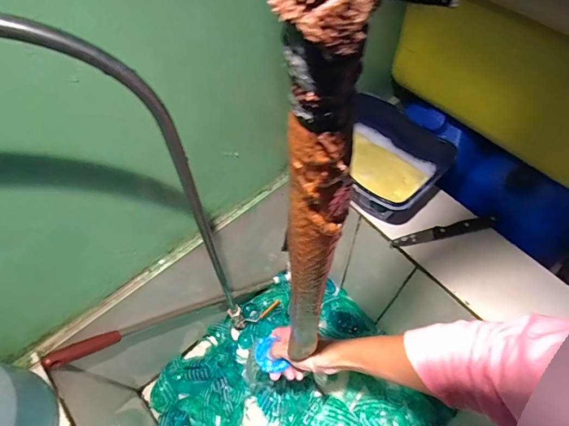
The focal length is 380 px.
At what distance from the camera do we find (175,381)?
0.793 metres

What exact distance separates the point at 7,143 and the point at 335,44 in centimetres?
32.2

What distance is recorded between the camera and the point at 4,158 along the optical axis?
325 millimetres

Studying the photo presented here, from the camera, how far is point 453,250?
57.6cm

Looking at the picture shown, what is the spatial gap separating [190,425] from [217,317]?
221mm

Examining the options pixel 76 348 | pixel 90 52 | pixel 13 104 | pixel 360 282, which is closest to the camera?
pixel 90 52

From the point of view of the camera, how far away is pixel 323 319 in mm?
869

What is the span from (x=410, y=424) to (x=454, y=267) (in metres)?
0.393

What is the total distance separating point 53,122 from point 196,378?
0.630m

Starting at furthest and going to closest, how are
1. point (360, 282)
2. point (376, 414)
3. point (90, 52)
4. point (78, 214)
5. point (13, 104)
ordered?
point (360, 282) > point (376, 414) > point (78, 214) > point (13, 104) > point (90, 52)

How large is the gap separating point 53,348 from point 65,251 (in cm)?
13.7

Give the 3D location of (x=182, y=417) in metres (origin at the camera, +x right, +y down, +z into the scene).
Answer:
(-0.208, 0.417, 0.768)

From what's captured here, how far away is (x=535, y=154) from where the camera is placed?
1.728ft

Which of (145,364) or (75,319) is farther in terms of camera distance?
(145,364)

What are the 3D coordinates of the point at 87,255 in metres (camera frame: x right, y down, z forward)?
(-0.267, 0.057, 0.510)

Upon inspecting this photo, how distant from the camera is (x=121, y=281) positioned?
1.815 feet

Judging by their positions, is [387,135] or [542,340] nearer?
[542,340]

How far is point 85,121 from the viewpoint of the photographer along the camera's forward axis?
13.98 inches

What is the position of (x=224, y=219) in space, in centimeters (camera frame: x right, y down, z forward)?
(-9.8, 1.1, 61.6)

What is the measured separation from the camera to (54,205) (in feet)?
1.450

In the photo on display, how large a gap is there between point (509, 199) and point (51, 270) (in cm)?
71.0

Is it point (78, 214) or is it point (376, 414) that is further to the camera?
point (376, 414)

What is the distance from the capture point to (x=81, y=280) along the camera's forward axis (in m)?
0.525
